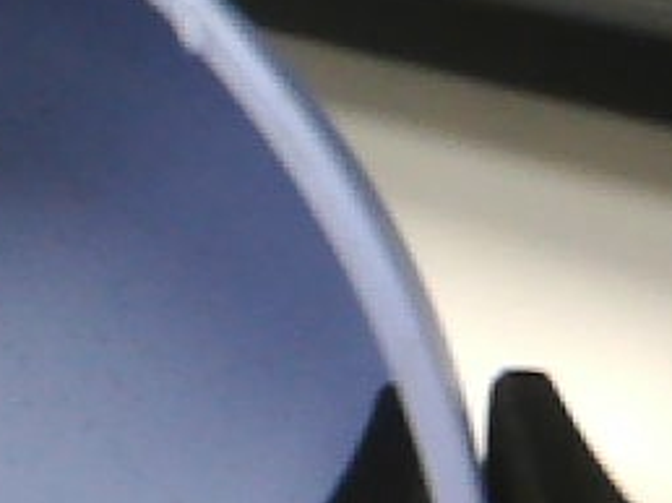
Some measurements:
> How far does the camera sit from pixel x=631, y=243 (cm)?
about 33.2 centimetres
> From where this photo was taken, how far away is pixel x=558, y=478 (cm)?
about 9.4 centimetres
> Work out how far pixel x=332, y=79 is from the camera's viewpoint. Report lengths in cm.
about 37.2 centimetres
> What distance separates pixel x=89, y=480 from the camera (cm)?
about 15.0 centimetres
> So how far away from us is pixel x=256, y=321 in this picture (cm)?
about 13.8 centimetres
